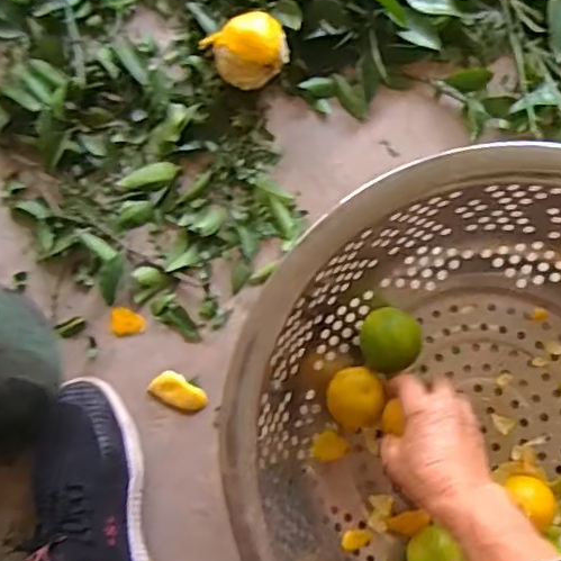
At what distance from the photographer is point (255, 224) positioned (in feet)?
2.01

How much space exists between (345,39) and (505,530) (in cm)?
46.1

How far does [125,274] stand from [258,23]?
262 mm

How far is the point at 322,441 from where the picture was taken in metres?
0.56

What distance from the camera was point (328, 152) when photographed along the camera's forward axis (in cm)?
62.4

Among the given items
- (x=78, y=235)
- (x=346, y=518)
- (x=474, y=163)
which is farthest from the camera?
(x=78, y=235)

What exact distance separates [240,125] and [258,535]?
37.8 centimetres

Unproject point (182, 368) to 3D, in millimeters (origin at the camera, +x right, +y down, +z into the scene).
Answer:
(-92, 82, 594)

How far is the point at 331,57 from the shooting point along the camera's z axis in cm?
62.8

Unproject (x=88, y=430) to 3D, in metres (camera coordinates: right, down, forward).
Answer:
(-0.161, 0.125, 0.529)

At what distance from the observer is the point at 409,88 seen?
2.040 feet

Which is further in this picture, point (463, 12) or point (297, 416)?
point (463, 12)

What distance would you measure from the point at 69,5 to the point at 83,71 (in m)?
0.08

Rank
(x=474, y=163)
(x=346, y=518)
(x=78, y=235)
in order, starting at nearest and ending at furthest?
(x=474, y=163), (x=346, y=518), (x=78, y=235)

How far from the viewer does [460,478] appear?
43.2cm

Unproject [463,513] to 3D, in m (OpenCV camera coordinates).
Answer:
(0.117, 0.148, 0.397)

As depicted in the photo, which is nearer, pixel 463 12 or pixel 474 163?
pixel 474 163

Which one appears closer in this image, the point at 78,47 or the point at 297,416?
the point at 297,416

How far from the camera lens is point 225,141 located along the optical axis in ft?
2.05

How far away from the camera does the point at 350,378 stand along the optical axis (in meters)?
0.54

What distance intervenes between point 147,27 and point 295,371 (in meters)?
0.38

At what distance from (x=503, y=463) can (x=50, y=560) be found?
381mm

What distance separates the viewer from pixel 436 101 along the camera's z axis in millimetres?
619
